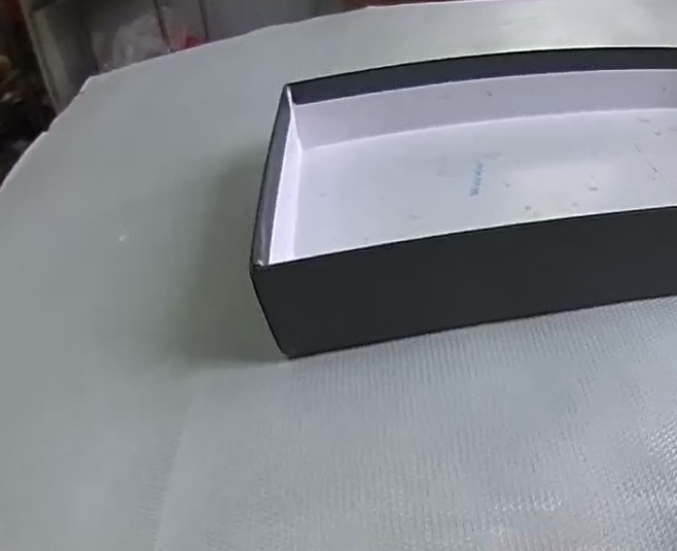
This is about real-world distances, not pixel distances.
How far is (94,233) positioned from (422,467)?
0.24 m

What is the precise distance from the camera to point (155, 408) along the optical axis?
0.718 feet

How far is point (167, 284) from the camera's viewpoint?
10.99 inches

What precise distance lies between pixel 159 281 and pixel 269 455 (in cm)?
12.1

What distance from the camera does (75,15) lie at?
1235 mm

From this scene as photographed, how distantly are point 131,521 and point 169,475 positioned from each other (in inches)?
0.78

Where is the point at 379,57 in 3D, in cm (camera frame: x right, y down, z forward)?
(2.4, -16.8, 47.0)

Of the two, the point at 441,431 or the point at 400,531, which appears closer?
the point at 400,531

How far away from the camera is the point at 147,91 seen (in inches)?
20.63

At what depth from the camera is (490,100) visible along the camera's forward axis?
0.33 meters

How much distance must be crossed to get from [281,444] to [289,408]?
15 millimetres

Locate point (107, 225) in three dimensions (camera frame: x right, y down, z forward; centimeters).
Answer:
(-13.0, -3.2, 34.0)

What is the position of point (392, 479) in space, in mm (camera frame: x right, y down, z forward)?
(15, 58, 174)

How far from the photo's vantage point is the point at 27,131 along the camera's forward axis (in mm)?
2490

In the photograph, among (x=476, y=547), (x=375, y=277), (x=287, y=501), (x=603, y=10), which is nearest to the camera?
(x=476, y=547)

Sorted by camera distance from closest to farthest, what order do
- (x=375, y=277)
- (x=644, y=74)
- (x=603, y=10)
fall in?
(x=375, y=277) → (x=644, y=74) → (x=603, y=10)

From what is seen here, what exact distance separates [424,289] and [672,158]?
0.17m

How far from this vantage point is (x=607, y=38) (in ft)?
1.48

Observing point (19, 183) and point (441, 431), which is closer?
point (441, 431)

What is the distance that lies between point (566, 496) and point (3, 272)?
0.32 metres

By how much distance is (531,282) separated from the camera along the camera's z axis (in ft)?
0.67

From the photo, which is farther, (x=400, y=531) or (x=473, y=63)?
(x=473, y=63)

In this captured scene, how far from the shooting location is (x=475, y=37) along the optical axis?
1.572 feet
